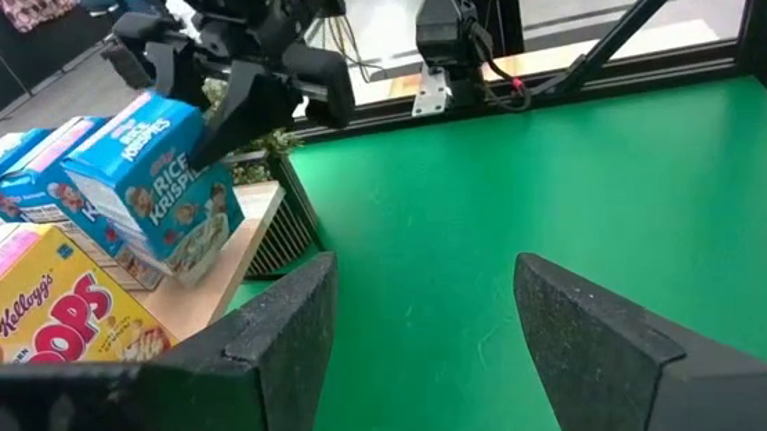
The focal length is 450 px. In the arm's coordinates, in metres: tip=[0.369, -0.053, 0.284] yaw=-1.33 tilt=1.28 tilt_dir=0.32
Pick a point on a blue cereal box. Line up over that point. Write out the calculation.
Blue cereal box: pixel (169, 203)
Spot straight below the gripper: below the image
Offset right in the image ≈ -0.168 m
Offset up in the image ≈ 0.145 m
Image right, in the arm's axes = (cos(yaw), sin(yaw)) = (cos(-1.33), sin(-1.33)) = (0.238, -0.971)
Image up, in the arm's axes = (-sin(yaw), cos(yaw)) = (0.971, 0.238)
Move = offset right × image right + offset up × image up = -0.168 × (0.238, -0.971) + 0.145 × (0.971, 0.238) = (0.101, 0.198) m
Target = tip + move = (0.369, -0.053) + (0.101, 0.198) = (0.470, 0.145) m
Distance to move = √(0.101² + 0.198²) = 0.222 m
Lined up already (within 0.02 m)? 0.222 ≥ 0.02, so no
